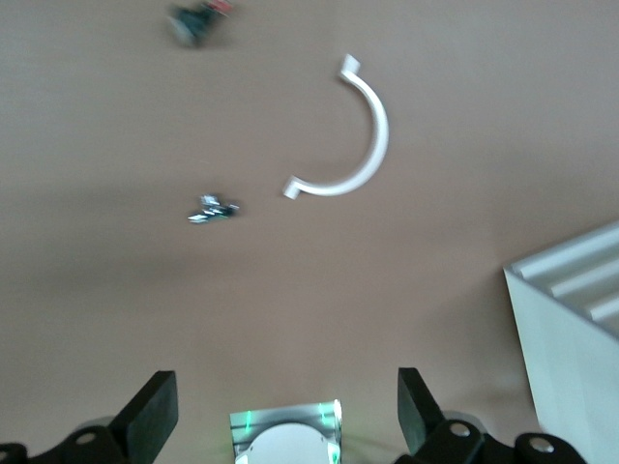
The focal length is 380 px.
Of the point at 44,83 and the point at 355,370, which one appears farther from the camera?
the point at 355,370

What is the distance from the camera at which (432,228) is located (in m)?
0.566

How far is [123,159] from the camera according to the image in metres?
0.479

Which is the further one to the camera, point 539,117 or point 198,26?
point 539,117

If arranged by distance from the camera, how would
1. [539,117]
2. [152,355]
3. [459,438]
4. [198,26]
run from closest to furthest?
[459,438]
[198,26]
[539,117]
[152,355]

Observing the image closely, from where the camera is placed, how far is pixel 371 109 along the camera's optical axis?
498 millimetres

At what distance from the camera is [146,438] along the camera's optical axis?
0.124 metres

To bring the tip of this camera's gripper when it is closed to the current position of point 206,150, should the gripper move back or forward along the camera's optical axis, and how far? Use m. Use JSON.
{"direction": "forward", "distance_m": 0.325}

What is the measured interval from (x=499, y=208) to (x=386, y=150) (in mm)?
205

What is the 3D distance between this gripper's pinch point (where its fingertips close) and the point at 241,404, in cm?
52.4

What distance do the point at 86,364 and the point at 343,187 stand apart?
47.2cm

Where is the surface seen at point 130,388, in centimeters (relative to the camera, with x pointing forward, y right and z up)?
(59.0, -28.9, -24.1)

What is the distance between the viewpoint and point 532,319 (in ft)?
1.857

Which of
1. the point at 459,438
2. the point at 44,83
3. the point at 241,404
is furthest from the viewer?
the point at 241,404

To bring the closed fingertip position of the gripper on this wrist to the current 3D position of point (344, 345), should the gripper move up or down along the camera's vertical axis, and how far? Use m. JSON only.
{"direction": "down", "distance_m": 0.117}

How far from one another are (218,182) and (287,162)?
0.319 feet

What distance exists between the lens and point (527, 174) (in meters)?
0.556

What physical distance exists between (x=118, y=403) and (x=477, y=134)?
687 mm

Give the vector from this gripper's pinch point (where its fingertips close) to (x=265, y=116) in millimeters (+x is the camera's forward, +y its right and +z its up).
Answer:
(320, -51, 217)

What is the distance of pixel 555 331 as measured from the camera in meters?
0.516

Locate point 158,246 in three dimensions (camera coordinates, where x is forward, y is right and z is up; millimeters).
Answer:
(522, -216, -15)

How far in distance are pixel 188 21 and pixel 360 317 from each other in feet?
1.524

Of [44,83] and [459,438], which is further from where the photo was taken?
[44,83]

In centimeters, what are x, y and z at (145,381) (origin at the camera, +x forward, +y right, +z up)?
(59.0, -26.5, -23.0)

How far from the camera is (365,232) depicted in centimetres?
55.4

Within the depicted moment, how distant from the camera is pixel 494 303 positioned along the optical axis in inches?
24.56

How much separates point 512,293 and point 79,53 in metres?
0.688
